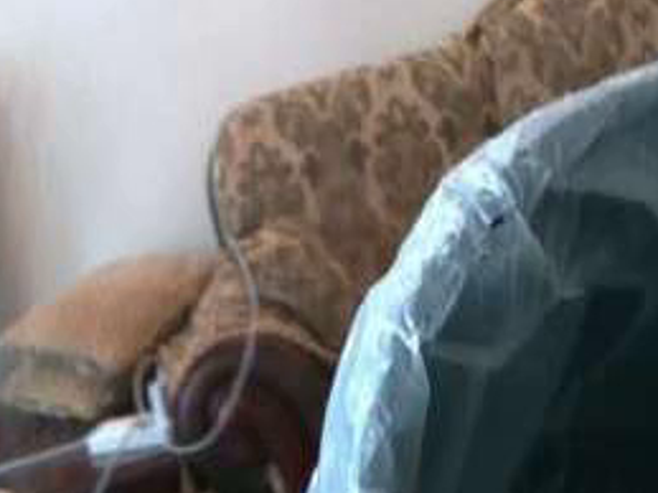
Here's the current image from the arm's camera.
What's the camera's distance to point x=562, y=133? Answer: 22.7 centimetres
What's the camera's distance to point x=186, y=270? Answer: 218.4 centimetres
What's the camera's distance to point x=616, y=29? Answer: 223.3 centimetres
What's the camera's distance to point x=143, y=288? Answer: 209.3 centimetres
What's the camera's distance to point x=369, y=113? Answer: 219.8 centimetres
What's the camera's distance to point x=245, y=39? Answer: 244.4 centimetres
